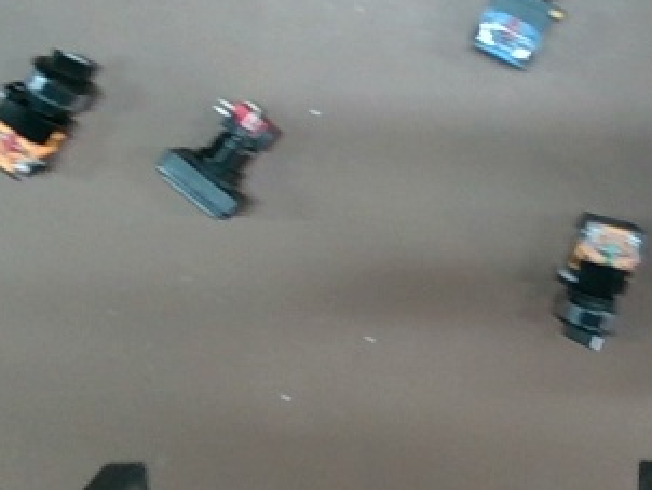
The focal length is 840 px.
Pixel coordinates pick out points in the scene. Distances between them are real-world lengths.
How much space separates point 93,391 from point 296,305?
14.7 cm

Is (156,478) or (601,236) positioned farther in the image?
(156,478)

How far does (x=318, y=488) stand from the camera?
566mm

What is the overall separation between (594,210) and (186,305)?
0.260 metres

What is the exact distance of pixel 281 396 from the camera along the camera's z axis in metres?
0.552

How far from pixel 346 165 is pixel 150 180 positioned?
12.1 cm

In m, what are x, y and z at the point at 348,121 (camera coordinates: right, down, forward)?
(0.014, -0.074, 0.499)

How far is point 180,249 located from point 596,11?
0.953 ft

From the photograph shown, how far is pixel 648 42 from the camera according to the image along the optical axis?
459 mm

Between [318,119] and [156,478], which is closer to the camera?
[318,119]

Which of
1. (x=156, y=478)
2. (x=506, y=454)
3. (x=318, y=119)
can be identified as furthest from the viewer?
(x=156, y=478)

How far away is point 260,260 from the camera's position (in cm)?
53.1

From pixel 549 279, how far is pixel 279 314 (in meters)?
0.170

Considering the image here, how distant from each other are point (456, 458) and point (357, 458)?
64mm

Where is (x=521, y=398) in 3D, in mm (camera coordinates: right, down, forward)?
(125, 97, 527)

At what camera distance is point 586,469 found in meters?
0.533

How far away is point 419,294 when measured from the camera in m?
0.520

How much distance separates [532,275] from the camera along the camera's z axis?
0.505m

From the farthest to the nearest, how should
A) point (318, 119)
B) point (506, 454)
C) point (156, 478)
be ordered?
1. point (156, 478)
2. point (506, 454)
3. point (318, 119)

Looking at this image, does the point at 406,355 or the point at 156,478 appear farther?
the point at 156,478

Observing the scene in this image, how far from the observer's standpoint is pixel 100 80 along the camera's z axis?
51.7cm

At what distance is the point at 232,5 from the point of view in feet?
1.616

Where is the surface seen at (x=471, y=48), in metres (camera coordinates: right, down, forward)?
(0.085, -0.115, 0.476)
